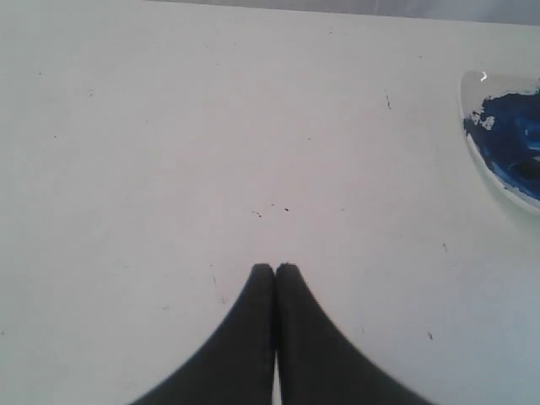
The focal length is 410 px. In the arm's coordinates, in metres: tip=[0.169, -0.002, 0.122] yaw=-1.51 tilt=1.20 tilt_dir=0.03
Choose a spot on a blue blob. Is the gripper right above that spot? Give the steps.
Blue blob: at (509, 147)
Going straight down, the gripper lands: below the image
Error right in the image: about 0.226 m
Error up in the image: about 0.238 m
Image right, in the arm's axes = (cos(yaw), sin(yaw)) = (cos(-1.51), sin(-1.51)) = (0.061, -0.998)
Image up, in the arm's axes = (-sin(yaw), cos(yaw)) = (0.998, 0.061)
Move = error right * image right + error up * image up = 0.226 * (0.061, -0.998) + 0.238 * (0.998, 0.061) = (0.251, -0.211) m
Goal = tip + move = (0.169, -0.002) + (0.251, -0.211) = (0.420, -0.213) m
Distance to move = sqrt(0.251^2 + (-0.211)^2) = 0.328 m
Lined up (within 0.02 m)? 0.328 >= 0.02, so no
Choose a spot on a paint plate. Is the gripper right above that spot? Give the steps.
Paint plate: at (499, 105)
Going straight down, the gripper lands: below the image
Error right in the image: about 0.245 m
Error up in the image: about 0.308 m
Image right, in the arm's axes = (cos(yaw), sin(yaw)) = (cos(-1.51), sin(-1.51)) = (0.061, -0.998)
Image up, in the arm's axes = (-sin(yaw), cos(yaw)) = (0.998, 0.061)
Move = error right * image right + error up * image up = 0.245 * (0.061, -0.998) + 0.308 * (0.998, 0.061) = (0.322, -0.226) m
Goal = tip + move = (0.169, -0.002) + (0.322, -0.226) = (0.491, -0.228) m
Distance to move = sqrt(0.322^2 + (-0.226)^2) = 0.393 m
Lined up (within 0.02 m)? 0.393 >= 0.02, so no
